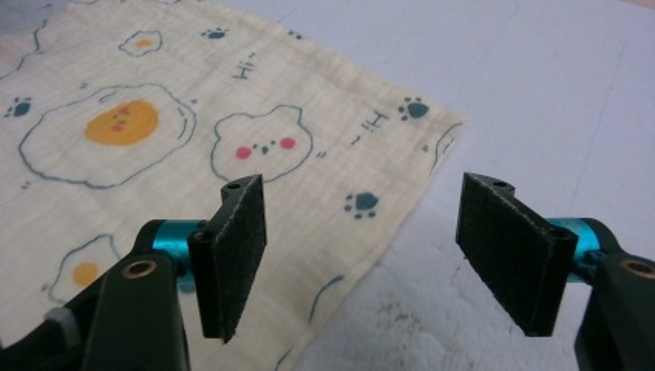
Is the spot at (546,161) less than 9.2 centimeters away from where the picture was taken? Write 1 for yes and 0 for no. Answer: 0
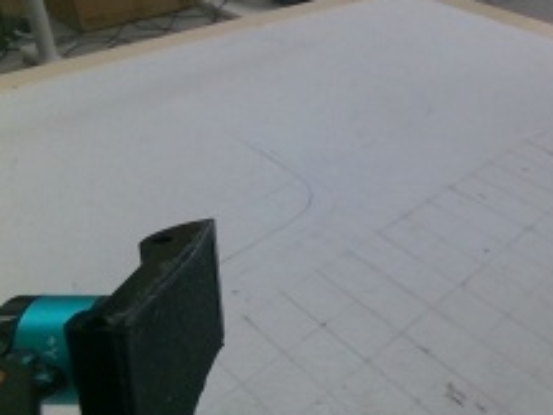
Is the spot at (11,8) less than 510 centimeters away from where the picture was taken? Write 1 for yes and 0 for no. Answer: 1
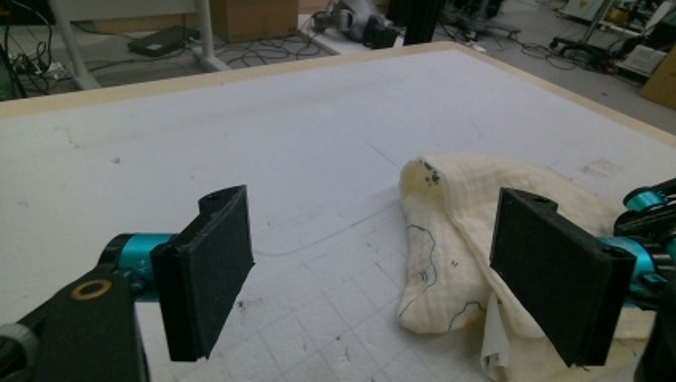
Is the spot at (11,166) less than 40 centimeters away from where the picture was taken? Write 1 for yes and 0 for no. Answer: 1
